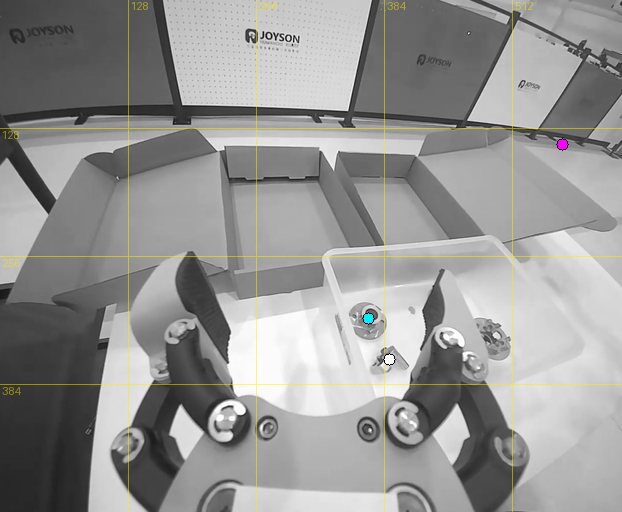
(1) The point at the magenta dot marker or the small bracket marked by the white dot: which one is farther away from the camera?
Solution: point at the magenta dot marker
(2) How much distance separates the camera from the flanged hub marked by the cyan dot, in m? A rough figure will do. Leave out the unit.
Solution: 0.35
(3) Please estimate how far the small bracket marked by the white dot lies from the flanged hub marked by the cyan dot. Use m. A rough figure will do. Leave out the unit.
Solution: 0.06
